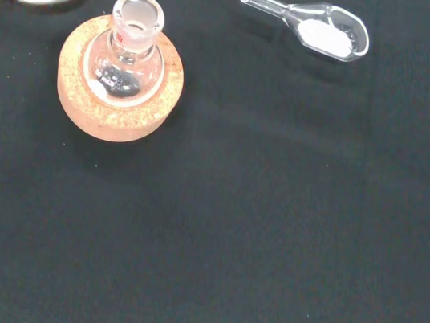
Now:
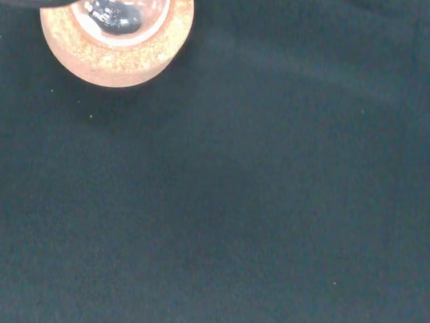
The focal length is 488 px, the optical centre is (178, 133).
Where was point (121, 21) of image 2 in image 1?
[124, 87]
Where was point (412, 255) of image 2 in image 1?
[375, 293]
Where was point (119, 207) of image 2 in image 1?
[119, 244]
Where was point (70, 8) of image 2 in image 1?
[83, 75]
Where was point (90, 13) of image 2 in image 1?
[99, 78]
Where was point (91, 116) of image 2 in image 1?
[96, 165]
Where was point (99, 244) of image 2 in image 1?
[101, 277]
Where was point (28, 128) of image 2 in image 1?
[43, 175]
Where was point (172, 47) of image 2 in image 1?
[166, 108]
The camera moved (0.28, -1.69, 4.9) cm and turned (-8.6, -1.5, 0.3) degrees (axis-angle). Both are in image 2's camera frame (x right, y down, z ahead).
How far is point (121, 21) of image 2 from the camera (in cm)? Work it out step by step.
Match in image 1: (124, 87)
Lens distortion: small
With the camera's turn undone = (124, 87) rotated by (8.6, 1.5, -0.3) degrees = (135, 12)
Parallax in x = 135 − 121 = 14 px
Pixels from centre = 135 − 178 = -43 px
Depth = (focal length × move right − pixels from centre × move ahead) / parallax = (488 × 0.28 − (-43) × 4.9) / 14 = (136.64 − (-210.7)) / 14 = 347.34 / 14 = 24.8 cm
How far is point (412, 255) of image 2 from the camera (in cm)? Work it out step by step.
Match in image 1: (375, 293)
Lens distortion: small
With the camera's turn undone = (375, 293) rotated by (8.6, 1.5, -0.3) degrees = (383, 215)
Parallax in y = 215 − 255 = -40 px
Pixels from centre = 215 − 133 = 82 px
Depth = (focal length × move down − pixels from centre × move ahead) / parallax = (488 × (-1.69) − 82 × 4.9) / (-40) = (-824.72 − 401.8) / (-40) = -1226.52 / (-40) = 30.7 cm
